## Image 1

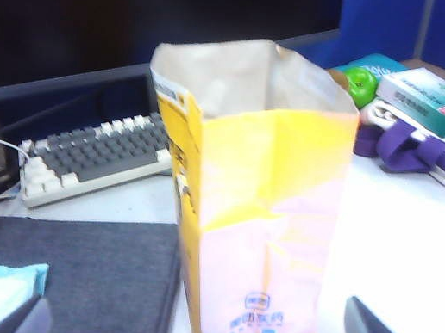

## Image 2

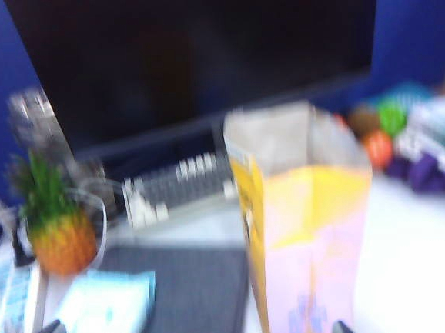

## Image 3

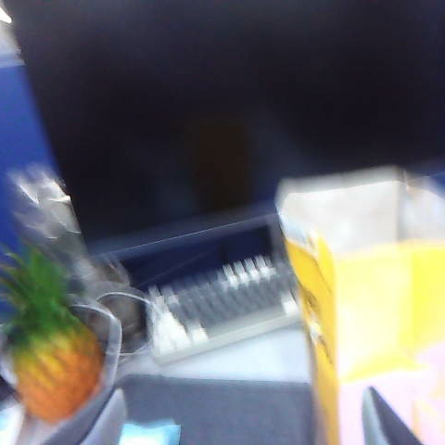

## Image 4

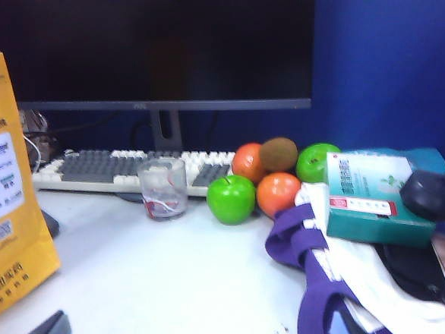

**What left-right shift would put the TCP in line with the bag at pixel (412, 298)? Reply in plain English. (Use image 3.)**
Best guess: 8.4 centimeters to the right.

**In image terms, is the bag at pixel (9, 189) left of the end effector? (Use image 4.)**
yep

